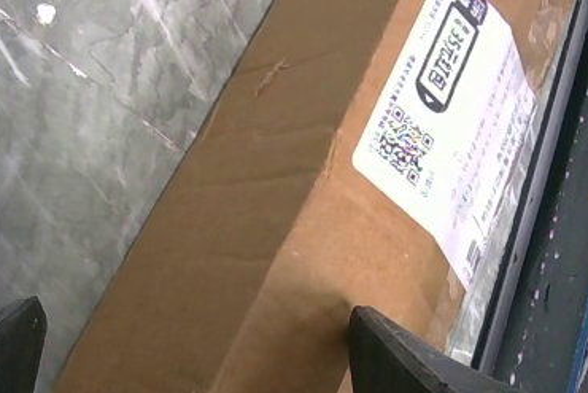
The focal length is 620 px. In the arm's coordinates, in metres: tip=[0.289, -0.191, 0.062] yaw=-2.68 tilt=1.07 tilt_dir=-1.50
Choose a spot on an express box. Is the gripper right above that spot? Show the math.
Express box: pixel (315, 178)
Going straight down, the gripper lands at: (192, 319)
Error right in the image ≈ 0.021 m
Error up in the image ≈ 0.034 m
Image right, in the arm's axes = (cos(yaw), sin(yaw)) = (cos(-2.68), sin(-2.68)) = (-0.895, -0.445)
Image up, in the arm's axes = (-sin(yaw), cos(yaw)) = (0.445, -0.895)
Move = error right · image right + error up · image up = 0.021 · (-0.895, -0.445) + 0.034 · (0.445, -0.895) = (-0.004, -0.040) m
New position = tip + move = (0.289, -0.191) + (-0.004, -0.040) = (0.285, -0.231) m
Distance to move = √((-0.004)² + (-0.040)²) = 0.040 m
Lined up (within 0.02 m)? 0.040 ≥ 0.02, so no
